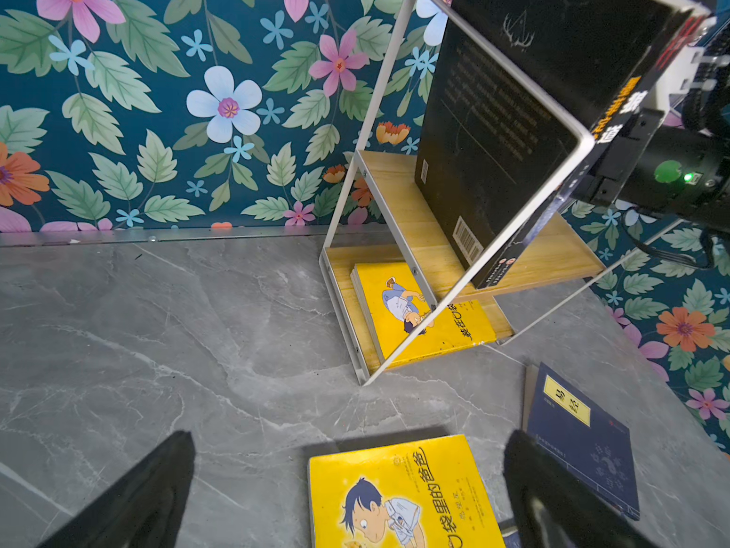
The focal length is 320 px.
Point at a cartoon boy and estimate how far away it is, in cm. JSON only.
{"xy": [398, 297], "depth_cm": 47.3}
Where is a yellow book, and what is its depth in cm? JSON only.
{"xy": [398, 495], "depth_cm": 35.4}
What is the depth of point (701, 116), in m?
0.23
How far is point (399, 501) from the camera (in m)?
0.35
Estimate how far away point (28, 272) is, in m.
0.38
